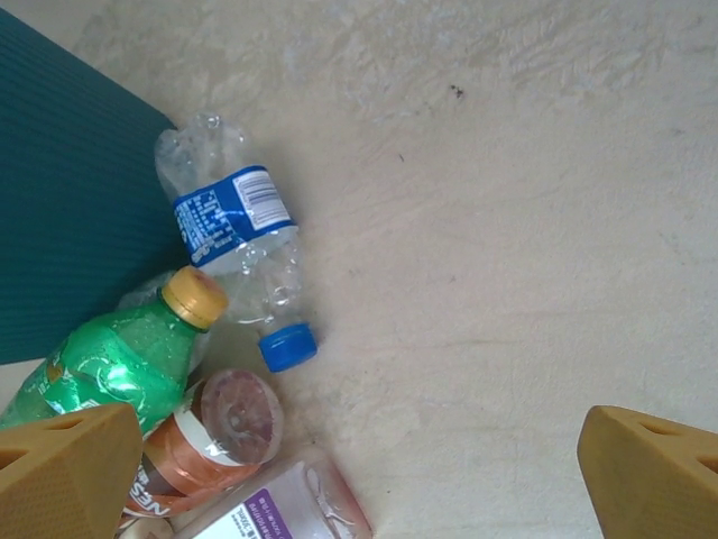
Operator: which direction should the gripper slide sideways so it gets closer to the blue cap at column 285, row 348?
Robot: Left.
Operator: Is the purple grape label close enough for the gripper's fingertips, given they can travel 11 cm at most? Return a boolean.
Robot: False
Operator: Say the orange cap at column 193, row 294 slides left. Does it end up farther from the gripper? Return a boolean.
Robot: True
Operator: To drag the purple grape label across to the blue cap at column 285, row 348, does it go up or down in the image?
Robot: Up.
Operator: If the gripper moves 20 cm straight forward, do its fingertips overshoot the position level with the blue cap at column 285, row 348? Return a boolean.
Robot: True
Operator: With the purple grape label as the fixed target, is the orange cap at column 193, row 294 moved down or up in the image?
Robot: Down.
